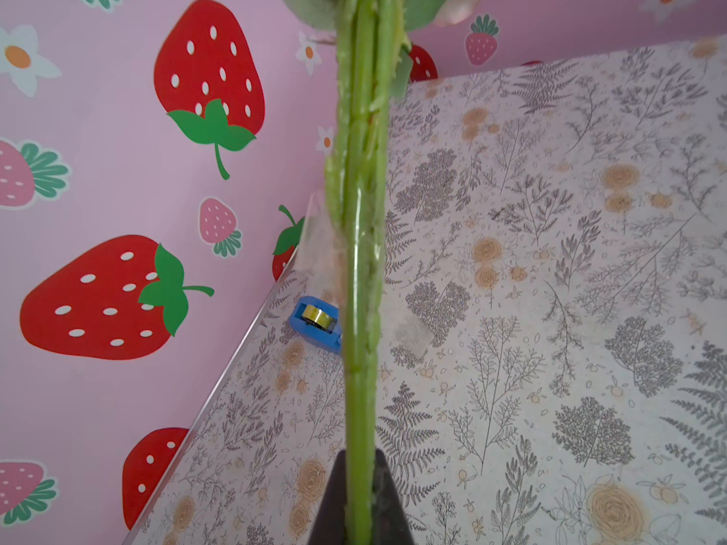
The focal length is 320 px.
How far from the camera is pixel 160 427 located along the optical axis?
473mm

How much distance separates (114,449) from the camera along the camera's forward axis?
42.9cm

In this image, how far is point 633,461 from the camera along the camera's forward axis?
0.278 meters

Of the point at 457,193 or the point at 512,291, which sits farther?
the point at 457,193

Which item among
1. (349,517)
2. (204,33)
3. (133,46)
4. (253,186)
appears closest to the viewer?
(349,517)

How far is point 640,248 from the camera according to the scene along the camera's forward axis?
35.5cm

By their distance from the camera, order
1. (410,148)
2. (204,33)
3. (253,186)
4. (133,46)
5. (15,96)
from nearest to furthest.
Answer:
(15,96), (133,46), (204,33), (253,186), (410,148)

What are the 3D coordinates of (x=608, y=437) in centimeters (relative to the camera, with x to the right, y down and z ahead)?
(22.8, 14.4, 29.2)

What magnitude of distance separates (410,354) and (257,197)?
35.0 centimetres

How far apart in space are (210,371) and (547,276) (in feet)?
1.689

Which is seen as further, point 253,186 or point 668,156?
point 253,186

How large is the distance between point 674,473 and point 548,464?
93 millimetres

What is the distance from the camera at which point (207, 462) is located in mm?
482

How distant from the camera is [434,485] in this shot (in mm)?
337

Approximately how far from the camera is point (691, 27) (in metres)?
0.493

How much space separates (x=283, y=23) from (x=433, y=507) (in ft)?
2.221

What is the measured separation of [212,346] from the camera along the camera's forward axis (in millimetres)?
519

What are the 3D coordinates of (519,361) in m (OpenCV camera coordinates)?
(0.175, 0.094, 0.356)

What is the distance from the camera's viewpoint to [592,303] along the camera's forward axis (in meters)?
0.353

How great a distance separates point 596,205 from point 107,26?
1.987 ft

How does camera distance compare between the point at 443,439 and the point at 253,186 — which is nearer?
the point at 443,439

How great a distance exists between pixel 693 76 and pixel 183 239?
722mm

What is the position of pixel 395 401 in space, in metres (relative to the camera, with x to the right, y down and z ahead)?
(0.040, 0.152, 0.398)
